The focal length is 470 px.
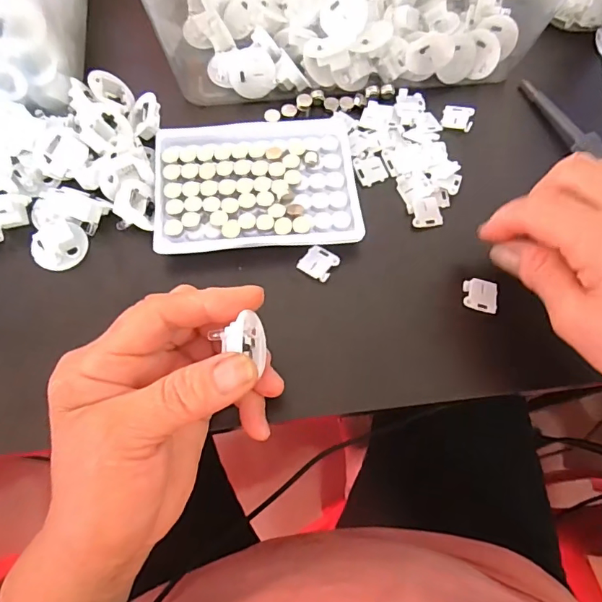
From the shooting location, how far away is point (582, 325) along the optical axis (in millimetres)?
216

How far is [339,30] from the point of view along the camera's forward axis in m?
0.336

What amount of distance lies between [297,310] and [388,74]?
0.628 feet

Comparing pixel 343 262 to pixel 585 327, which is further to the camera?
pixel 343 262

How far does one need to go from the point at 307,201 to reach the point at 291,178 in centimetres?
1.8

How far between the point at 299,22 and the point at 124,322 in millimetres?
260

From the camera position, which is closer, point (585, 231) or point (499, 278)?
point (585, 231)

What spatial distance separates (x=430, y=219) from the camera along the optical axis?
313mm

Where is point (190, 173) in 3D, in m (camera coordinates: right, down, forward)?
(-0.072, -0.083, 0.309)

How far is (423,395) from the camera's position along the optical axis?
0.920 ft

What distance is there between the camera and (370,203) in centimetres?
32.0

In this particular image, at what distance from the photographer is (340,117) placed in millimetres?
346

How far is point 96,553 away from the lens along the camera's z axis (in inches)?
7.89

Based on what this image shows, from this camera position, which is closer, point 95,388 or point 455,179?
point 95,388

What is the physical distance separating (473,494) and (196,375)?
0.397 metres

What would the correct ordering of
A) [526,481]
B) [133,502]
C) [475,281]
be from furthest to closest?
[526,481] > [475,281] > [133,502]

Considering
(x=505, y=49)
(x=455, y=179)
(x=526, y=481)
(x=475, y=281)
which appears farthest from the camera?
(x=526, y=481)

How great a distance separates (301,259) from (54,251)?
0.152 meters

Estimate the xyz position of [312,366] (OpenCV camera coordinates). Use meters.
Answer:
(0.007, 0.039, 0.282)

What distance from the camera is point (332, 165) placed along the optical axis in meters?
0.321

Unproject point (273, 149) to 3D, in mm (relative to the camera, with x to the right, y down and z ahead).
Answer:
(-19, -102, 318)

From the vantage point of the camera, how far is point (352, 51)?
328 millimetres

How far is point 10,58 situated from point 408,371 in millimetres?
316
